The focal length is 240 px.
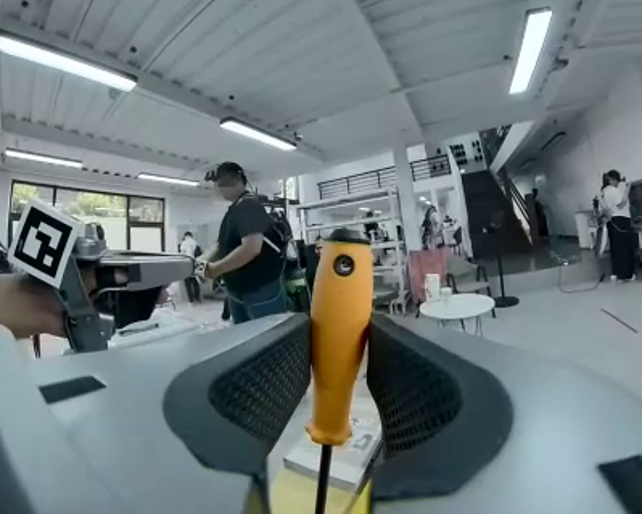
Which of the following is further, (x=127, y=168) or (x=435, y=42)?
(x=127, y=168)

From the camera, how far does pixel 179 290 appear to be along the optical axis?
590.3cm

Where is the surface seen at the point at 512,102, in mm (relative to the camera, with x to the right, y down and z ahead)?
(2944, -2212, 2590)

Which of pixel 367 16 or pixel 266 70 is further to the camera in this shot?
pixel 266 70

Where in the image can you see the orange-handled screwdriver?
(340, 334)

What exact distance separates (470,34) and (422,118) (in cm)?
185.6

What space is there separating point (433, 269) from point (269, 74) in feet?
10.884

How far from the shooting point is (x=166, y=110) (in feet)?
7.980

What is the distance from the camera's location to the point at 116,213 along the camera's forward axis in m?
5.122

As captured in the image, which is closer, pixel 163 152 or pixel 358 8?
pixel 358 8

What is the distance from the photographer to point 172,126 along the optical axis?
2.864m

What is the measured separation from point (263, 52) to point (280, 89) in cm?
62.7

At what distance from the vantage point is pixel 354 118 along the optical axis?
3.175m

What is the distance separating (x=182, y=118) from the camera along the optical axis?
2.693 metres

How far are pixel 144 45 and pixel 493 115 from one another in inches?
182.04

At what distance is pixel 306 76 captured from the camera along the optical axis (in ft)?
6.965

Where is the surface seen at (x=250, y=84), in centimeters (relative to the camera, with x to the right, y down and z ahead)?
(-81.1, -181.8, 218.2)

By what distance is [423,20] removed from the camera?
1.307 m
